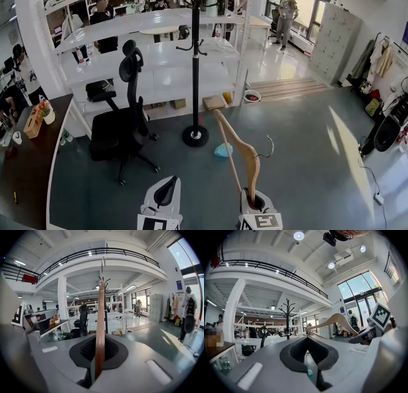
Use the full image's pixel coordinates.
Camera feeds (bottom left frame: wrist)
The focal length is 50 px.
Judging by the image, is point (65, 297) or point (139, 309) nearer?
point (65, 297)

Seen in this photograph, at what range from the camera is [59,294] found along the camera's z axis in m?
1.309

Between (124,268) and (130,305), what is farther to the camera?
(130,305)

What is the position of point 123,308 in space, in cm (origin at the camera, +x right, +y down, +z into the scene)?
(66.9, -6.0, 142.0)

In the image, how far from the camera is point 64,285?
1405 millimetres

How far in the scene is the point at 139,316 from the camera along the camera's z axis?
372.7cm

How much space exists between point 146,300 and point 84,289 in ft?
18.898

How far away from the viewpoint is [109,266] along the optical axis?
1.201 m

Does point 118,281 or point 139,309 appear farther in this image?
point 139,309

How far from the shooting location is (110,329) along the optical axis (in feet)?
4.785

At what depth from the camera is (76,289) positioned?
3.223m

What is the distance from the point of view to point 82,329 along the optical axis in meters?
0.872

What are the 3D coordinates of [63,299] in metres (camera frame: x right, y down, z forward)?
(-1.336, -0.375, 1.382)

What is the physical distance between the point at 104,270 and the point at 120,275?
0.924 metres

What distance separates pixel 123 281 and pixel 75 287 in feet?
11.321

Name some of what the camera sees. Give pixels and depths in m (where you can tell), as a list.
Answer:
- hanger (100, 325)
- rack (106, 316): 1.056 m

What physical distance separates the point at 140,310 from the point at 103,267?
4.308m

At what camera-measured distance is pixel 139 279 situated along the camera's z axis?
233.3 centimetres
